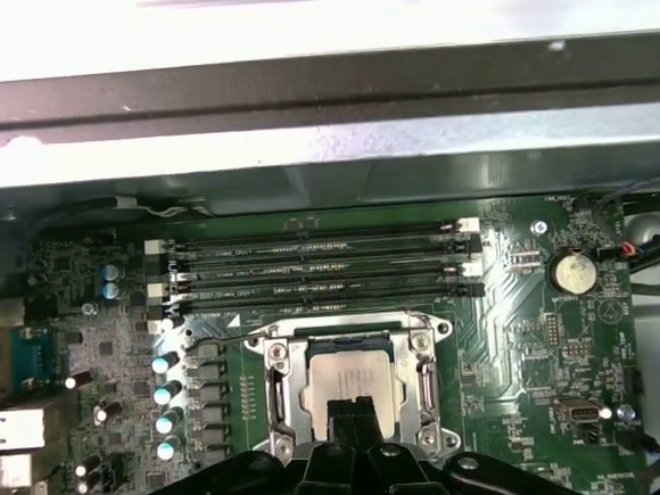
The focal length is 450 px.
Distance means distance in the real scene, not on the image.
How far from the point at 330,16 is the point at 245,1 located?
49 mm

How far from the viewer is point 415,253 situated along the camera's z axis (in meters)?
0.22

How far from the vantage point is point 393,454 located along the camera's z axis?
0.372ft

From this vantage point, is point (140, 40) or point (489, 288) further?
point (140, 40)

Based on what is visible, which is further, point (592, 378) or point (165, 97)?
point (592, 378)

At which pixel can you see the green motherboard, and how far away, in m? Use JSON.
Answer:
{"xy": [533, 341], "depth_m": 0.225}

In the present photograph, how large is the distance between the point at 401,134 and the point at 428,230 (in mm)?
150

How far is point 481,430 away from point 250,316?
5.02 inches

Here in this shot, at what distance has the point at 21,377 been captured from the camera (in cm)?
21.5

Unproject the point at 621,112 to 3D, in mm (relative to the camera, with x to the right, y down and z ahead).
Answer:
(50, -23, 77)

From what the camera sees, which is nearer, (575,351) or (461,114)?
(461,114)

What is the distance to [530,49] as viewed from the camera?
76 millimetres

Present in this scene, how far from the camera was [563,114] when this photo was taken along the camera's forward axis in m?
0.08

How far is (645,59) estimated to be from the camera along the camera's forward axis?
0.250ft

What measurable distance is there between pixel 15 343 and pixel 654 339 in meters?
0.33

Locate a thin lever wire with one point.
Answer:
[225,339]

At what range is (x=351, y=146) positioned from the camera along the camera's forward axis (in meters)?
0.08

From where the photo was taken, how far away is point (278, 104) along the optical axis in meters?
0.08

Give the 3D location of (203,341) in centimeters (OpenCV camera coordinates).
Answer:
(-6.2, 4.6, 22.2)
